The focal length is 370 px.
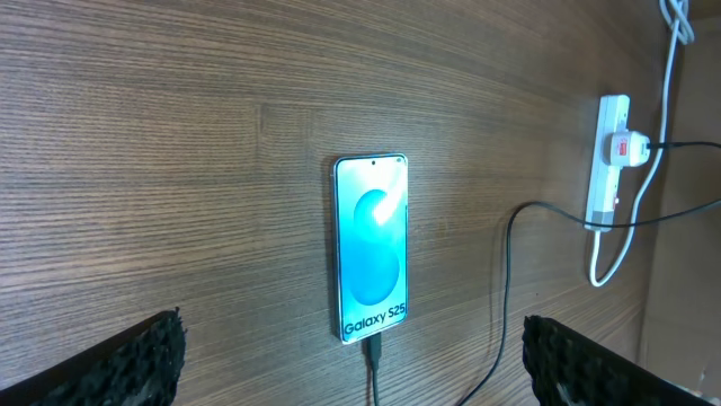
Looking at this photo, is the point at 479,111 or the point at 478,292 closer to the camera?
the point at 479,111

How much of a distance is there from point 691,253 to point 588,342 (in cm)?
96.1

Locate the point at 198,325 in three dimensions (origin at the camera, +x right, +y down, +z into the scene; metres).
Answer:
(-0.099, 0.074, 0.221)

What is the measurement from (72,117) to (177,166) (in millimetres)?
51

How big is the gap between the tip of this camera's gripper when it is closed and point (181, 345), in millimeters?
46

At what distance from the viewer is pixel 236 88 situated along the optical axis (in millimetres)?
218

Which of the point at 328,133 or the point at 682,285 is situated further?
the point at 682,285

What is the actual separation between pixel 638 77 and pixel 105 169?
2.549ft

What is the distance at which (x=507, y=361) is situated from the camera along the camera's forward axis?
46.4 centimetres

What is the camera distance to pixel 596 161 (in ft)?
1.785

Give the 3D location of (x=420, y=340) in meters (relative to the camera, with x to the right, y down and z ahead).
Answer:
(0.057, 0.131, 0.351)

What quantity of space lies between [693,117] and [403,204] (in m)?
0.862

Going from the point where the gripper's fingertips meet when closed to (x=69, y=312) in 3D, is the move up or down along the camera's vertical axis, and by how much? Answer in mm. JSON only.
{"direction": "down", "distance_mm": 21}

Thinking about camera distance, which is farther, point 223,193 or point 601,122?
point 601,122

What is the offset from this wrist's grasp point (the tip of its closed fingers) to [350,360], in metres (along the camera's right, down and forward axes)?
(-0.007, 0.095, 0.205)

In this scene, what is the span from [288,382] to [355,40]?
25.5 centimetres

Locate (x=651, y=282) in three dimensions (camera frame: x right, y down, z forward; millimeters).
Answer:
(664, 179, 825)

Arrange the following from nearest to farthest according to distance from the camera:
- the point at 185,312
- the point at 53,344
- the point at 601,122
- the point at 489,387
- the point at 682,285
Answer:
the point at 53,344 < the point at 185,312 < the point at 489,387 < the point at 601,122 < the point at 682,285

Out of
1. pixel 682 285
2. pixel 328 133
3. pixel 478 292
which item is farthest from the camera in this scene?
pixel 682 285

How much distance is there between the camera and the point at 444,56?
1.063 feet

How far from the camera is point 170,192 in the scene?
0.668ft

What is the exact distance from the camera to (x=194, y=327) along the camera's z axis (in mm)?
220

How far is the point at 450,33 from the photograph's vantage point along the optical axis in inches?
12.78

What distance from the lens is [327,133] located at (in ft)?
0.856

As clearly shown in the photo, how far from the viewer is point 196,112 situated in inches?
8.15

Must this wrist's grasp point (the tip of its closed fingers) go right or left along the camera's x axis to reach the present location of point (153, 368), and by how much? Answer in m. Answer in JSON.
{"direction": "left", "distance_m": 0.046}

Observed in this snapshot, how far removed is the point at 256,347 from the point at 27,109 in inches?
7.14
